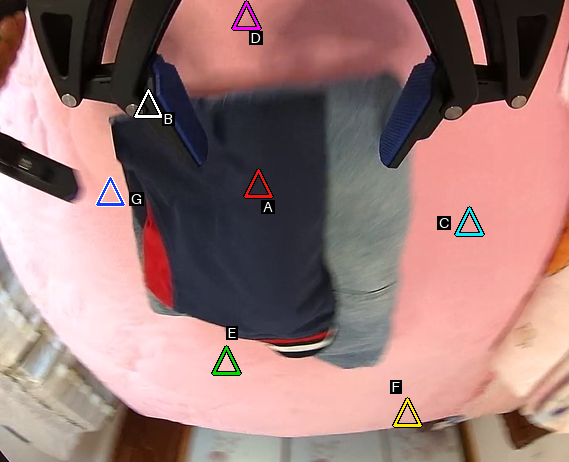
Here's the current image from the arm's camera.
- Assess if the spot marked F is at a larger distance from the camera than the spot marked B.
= Yes
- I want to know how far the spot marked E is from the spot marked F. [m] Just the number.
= 0.815
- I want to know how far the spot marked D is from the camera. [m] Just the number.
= 0.204
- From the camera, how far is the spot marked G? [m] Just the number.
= 0.327
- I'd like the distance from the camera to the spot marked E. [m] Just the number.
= 0.539
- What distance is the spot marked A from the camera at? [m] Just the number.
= 0.150
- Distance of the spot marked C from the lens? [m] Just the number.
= 0.315
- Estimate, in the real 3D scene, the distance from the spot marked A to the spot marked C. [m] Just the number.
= 0.340
